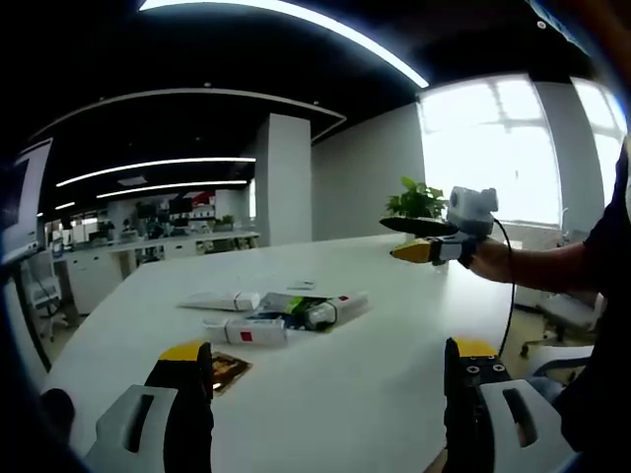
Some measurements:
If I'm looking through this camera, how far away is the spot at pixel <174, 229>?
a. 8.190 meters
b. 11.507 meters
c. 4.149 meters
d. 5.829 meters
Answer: c. 4.149 meters
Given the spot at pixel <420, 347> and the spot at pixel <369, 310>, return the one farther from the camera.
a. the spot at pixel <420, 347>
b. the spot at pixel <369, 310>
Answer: b. the spot at pixel <369, 310>
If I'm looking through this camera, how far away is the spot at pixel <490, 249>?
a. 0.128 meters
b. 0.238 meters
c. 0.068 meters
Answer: b. 0.238 meters
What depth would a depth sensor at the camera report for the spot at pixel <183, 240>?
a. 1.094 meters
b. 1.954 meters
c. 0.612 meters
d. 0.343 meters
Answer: b. 1.954 meters
